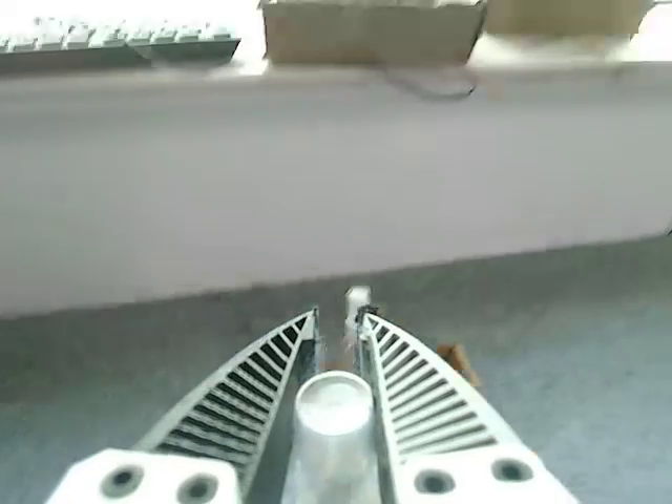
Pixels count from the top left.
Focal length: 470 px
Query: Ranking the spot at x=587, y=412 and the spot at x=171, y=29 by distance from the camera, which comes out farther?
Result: spot at x=587, y=412
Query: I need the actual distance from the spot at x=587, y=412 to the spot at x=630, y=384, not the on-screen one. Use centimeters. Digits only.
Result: 6
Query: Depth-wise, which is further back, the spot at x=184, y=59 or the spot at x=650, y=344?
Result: spot at x=650, y=344
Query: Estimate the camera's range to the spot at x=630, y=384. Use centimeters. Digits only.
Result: 48
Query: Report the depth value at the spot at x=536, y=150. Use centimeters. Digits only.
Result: 56
